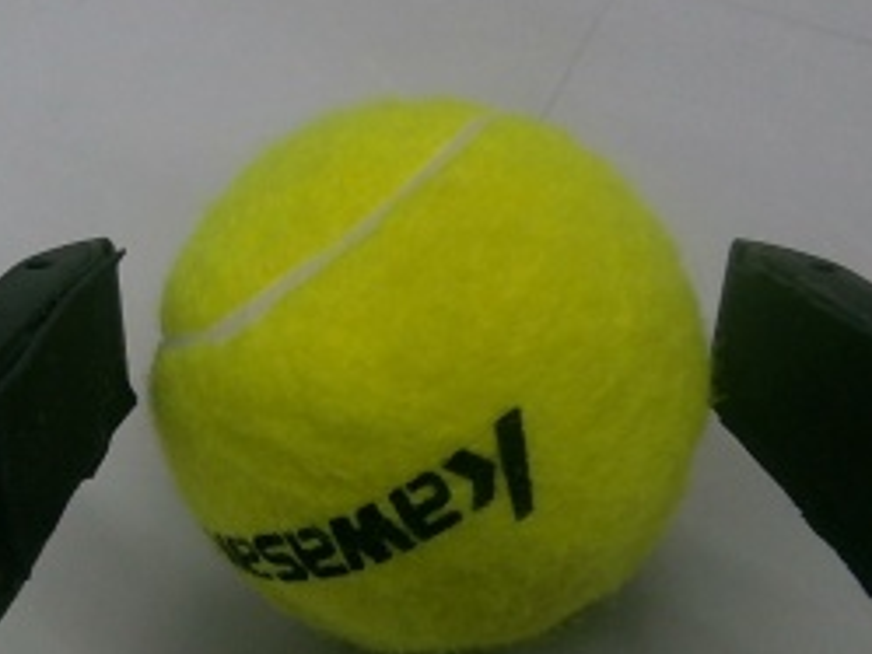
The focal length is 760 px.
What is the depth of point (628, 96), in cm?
16.9
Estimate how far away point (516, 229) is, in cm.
6.9
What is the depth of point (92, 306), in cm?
8.5
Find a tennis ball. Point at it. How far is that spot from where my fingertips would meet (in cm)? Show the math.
Where the fingertips would meet: at (416, 306), depth ≈ 11.2 cm
Tennis ball: at (432, 372), depth ≈ 6.6 cm
Ahead = object depth - fingertip depth = 6.6 - 11.2 = -4.6 cm
Right of the fingertips ≈ -0.2 cm
Down from the fingertips ≈ 0.3 cm
Total distance = √(ahead² + right² + down²) = √((-4.6)² + (-0.2)² + 0.3²) = 4.6 cm
